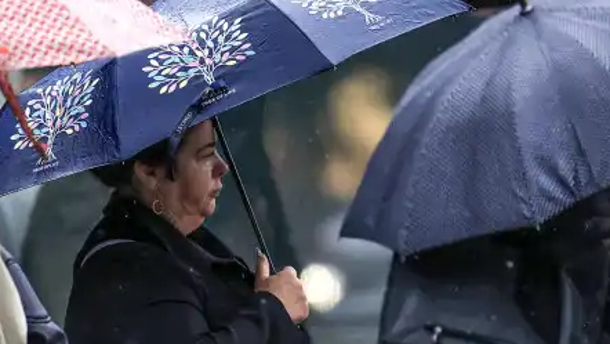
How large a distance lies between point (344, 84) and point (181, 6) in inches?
233

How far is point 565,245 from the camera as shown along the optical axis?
1098cm

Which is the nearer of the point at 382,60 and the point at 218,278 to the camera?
the point at 218,278

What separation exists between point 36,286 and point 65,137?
6047mm

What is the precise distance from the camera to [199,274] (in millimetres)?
9003

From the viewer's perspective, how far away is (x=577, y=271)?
1097 centimetres

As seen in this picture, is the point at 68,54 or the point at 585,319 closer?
the point at 68,54

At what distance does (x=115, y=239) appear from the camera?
901cm

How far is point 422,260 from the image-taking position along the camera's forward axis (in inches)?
438

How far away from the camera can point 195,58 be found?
9011 mm

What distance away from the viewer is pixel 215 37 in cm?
915

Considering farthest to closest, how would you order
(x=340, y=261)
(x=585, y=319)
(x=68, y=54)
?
(x=340, y=261), (x=585, y=319), (x=68, y=54)

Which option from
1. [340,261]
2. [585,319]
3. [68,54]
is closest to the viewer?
[68,54]

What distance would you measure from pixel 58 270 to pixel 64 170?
620 cm

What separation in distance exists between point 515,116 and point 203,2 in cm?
128

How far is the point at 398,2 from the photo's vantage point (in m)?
9.56

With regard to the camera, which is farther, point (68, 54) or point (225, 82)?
point (225, 82)

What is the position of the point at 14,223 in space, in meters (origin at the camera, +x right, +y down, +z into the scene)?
(-0.98, 0.17, 15.11)

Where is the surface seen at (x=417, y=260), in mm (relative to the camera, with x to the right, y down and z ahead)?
(279, 219, 11142)

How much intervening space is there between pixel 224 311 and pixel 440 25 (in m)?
6.74

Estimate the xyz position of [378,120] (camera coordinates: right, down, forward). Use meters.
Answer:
(0.26, -0.18, 15.60)

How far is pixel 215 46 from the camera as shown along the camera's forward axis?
9.13 metres

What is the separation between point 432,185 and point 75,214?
4.50m
